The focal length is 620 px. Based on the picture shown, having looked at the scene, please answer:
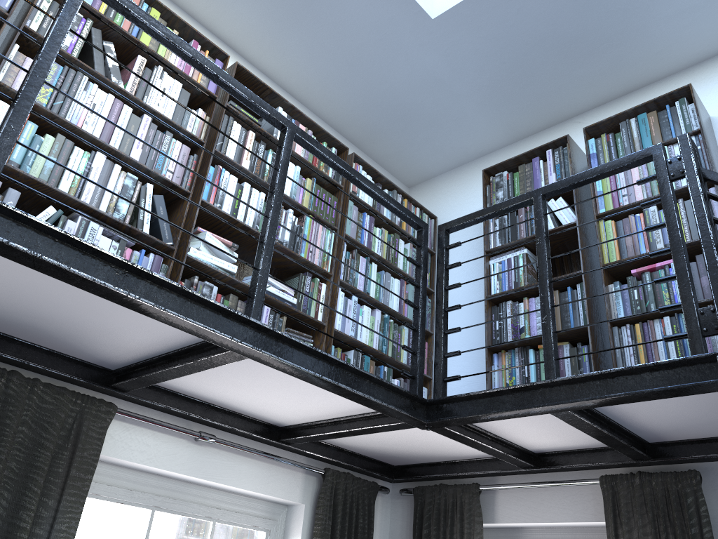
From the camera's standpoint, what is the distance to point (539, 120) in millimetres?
3912

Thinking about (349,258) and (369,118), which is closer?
(349,258)

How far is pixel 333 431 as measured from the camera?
2.74m

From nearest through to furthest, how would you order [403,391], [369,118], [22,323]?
[22,323]
[403,391]
[369,118]

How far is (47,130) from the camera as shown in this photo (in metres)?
2.43

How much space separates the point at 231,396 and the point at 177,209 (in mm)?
849

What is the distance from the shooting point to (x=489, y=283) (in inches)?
134

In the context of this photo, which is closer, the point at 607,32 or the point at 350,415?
the point at 350,415

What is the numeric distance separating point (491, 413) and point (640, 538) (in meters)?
0.90

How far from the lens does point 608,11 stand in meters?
3.19

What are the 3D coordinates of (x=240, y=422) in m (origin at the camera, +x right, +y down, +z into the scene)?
(-0.54, 0.82, 2.86)

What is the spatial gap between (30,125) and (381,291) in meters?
1.99

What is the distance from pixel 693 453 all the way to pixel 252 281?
1.96 meters

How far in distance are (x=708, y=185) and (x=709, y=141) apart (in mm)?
273

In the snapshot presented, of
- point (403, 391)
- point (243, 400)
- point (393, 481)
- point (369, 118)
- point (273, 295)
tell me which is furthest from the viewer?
point (369, 118)

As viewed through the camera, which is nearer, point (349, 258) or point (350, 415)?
point (350, 415)

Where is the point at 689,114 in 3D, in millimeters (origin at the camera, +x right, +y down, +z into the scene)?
(1611, -632, 3028)

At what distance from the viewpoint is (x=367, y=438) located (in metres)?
3.05

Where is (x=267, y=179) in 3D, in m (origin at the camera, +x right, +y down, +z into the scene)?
(-0.46, -0.33, 3.15)

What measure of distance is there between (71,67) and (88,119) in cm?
24

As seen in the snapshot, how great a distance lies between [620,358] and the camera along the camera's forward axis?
8.91ft

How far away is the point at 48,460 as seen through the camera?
2148 millimetres

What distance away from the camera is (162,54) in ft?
9.41
